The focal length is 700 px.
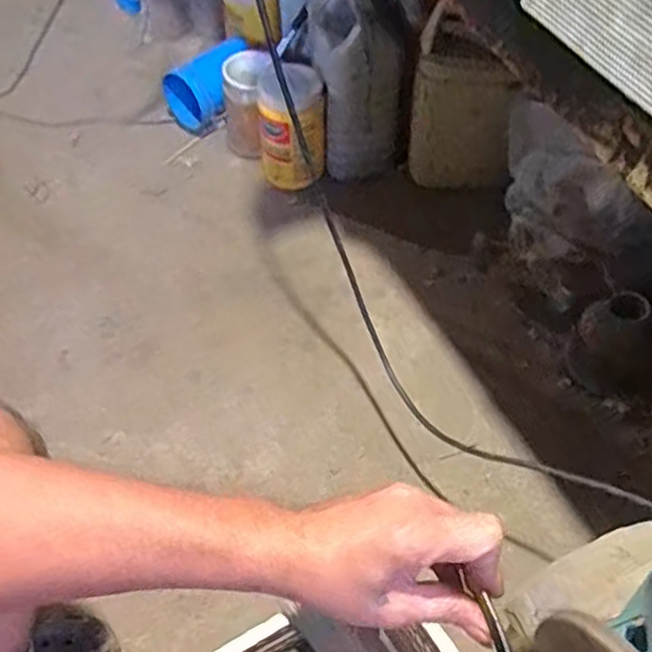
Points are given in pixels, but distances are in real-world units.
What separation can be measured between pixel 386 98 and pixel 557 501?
60.7 centimetres

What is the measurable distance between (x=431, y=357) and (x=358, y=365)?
0.345ft

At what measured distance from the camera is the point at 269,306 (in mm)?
987

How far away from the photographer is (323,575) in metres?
0.34

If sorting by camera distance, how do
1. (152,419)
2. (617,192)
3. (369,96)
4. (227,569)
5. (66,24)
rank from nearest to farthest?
(227,569) → (617,192) → (152,419) → (369,96) → (66,24)

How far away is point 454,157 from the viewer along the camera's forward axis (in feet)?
3.51

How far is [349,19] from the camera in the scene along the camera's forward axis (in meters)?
1.00

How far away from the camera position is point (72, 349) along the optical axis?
941 mm

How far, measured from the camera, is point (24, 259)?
1055mm

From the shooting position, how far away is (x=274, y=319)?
973 millimetres

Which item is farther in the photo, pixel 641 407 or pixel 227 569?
pixel 641 407

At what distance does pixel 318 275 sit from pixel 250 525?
680mm

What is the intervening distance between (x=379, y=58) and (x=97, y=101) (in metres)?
0.50

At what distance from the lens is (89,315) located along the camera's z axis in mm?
984

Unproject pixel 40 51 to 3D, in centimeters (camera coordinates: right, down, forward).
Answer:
(-44.0, -40.7, 118.1)

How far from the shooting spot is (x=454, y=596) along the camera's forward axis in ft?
1.18

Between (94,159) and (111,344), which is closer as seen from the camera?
(111,344)

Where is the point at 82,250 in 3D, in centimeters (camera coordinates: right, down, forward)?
(-35.6, -10.1, 106.1)

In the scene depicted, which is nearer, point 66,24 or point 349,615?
point 349,615

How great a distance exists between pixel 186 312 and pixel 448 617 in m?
0.70

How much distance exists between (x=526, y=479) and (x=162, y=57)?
1.02 meters

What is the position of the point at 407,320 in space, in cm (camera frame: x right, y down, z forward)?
(11.3, 0.0, 98.6)

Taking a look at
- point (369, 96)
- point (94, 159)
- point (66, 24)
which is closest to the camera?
point (369, 96)
